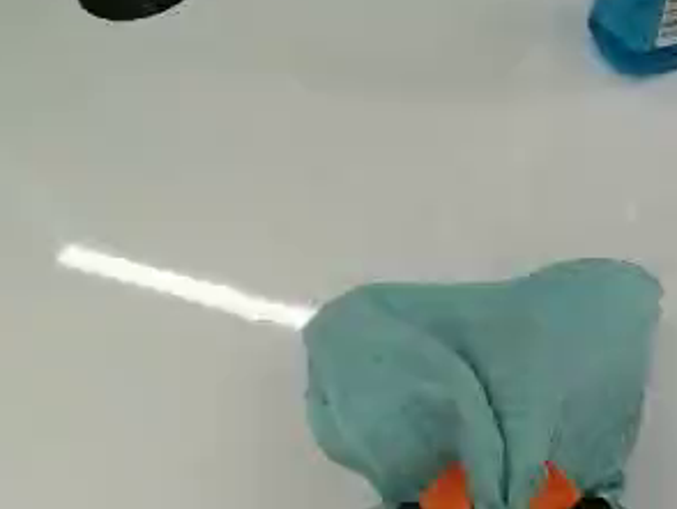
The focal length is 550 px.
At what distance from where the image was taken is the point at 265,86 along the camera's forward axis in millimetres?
420

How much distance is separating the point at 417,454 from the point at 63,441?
0.714 ft

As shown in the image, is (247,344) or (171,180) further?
(171,180)

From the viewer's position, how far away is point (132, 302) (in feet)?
1.12

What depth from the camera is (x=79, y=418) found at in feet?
1.00

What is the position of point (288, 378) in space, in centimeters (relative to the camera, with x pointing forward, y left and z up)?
(29.0, 2.6, -6.3)

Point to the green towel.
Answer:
[489,358]

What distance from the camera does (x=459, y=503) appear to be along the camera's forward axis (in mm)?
126

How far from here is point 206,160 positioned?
39.2cm

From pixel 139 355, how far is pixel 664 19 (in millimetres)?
351

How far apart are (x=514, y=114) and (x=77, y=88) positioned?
29.0 centimetres

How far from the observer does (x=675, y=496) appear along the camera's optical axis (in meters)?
0.20

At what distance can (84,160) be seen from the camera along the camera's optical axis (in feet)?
1.36

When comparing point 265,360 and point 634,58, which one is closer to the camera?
point 265,360

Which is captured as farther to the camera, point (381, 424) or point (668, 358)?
point (668, 358)

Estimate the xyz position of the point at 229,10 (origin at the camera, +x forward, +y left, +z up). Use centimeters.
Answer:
(47.3, 6.9, 16.5)

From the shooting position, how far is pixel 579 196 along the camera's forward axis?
315 millimetres

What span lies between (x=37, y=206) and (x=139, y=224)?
67 millimetres
